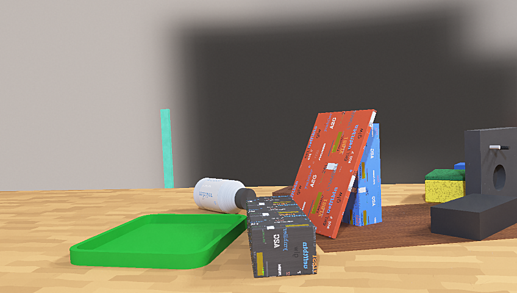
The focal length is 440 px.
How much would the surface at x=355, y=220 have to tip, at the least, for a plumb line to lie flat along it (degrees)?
0 deg
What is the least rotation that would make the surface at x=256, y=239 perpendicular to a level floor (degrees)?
0 deg
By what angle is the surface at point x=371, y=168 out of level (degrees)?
90 deg
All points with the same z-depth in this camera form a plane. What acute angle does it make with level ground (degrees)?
87 deg
